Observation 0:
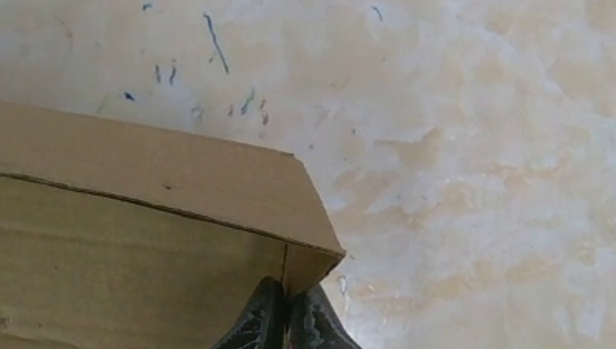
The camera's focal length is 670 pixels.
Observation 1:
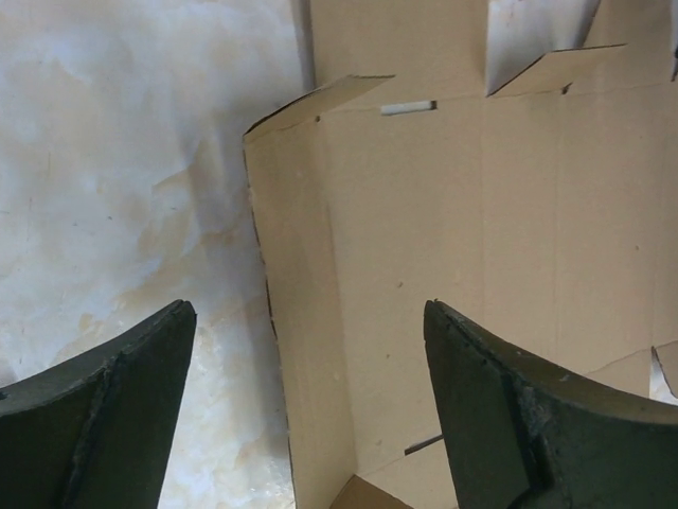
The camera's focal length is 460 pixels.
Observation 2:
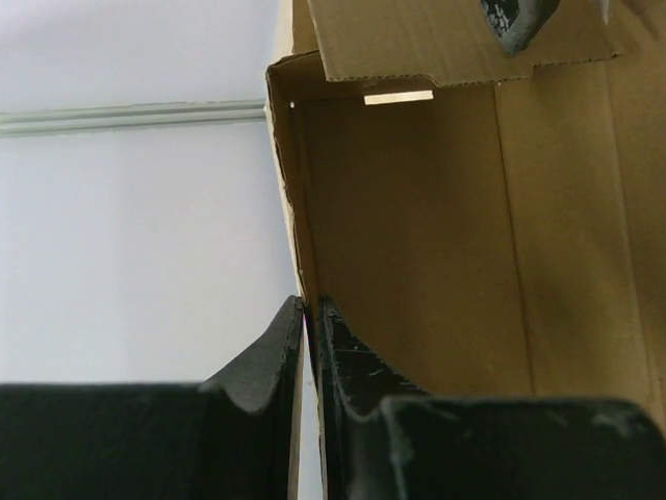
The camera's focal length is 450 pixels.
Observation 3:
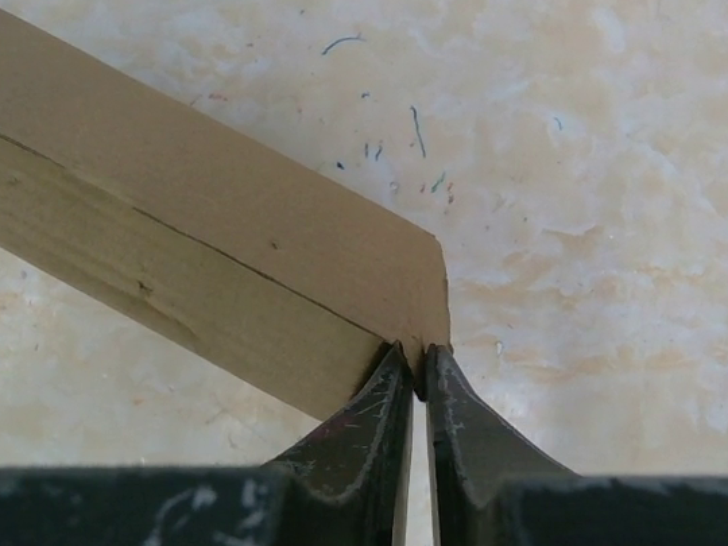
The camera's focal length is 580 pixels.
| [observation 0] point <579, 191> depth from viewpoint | 27.9 cm |
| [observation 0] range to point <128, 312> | 14.7 cm |
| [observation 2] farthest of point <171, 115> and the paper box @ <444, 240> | point <171, 115> |
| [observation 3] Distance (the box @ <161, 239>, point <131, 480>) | 12.5 cm |
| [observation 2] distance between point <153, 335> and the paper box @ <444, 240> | 61.9 cm |
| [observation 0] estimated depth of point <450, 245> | 26.5 cm |
